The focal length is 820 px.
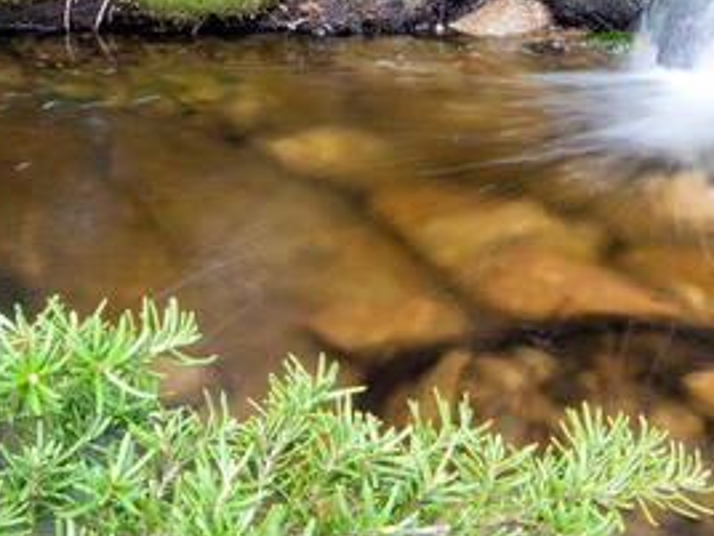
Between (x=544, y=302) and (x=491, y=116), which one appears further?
(x=491, y=116)

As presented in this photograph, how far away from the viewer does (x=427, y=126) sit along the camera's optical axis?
190 inches

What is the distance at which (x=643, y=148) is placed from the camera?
4.52 meters

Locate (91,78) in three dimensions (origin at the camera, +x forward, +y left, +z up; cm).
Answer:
(564, 174, 128)

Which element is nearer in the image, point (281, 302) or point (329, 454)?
point (329, 454)

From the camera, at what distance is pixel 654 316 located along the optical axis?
307cm

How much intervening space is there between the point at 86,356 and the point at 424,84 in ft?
14.6

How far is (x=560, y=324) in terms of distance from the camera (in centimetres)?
307

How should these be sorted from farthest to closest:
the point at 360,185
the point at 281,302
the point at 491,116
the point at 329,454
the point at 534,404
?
the point at 491,116 > the point at 360,185 > the point at 281,302 > the point at 534,404 > the point at 329,454

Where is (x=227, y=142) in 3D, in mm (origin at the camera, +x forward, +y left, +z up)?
(4706, 709, 716)

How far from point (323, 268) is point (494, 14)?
3.51 m

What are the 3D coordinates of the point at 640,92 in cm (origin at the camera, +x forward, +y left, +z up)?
(537, -196, 121)

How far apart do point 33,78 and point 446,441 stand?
201 inches

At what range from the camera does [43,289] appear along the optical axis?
343 cm

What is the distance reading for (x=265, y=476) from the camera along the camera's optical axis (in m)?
1.25

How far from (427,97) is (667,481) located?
13.6 feet

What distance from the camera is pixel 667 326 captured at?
9.86 feet

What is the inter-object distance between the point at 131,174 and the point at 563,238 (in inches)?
87.9

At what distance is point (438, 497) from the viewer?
4.15 ft

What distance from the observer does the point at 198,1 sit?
6.19m

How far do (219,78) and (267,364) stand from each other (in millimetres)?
3112

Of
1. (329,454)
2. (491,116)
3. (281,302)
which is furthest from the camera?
(491,116)

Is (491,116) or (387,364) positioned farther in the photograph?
(491,116)
